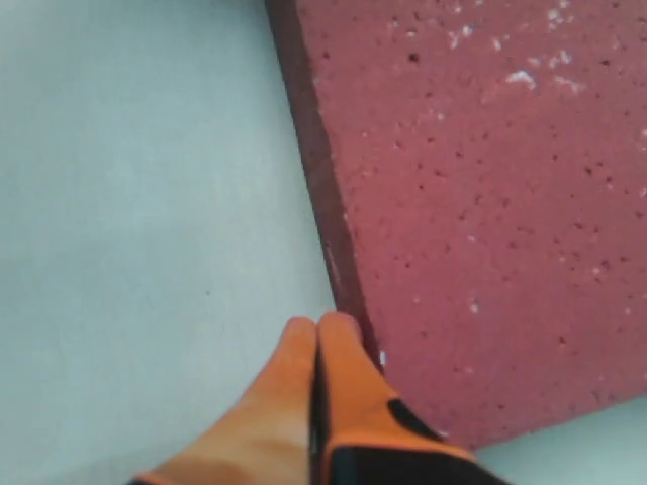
- Let me know the depth of pixel [369, 380].
- 8.7 centimeters
- Let me know the depth of pixel [229, 439].
- 6.9 centimeters
- Let me know the depth of pixel [157, 410].
- 15.1 centimeters
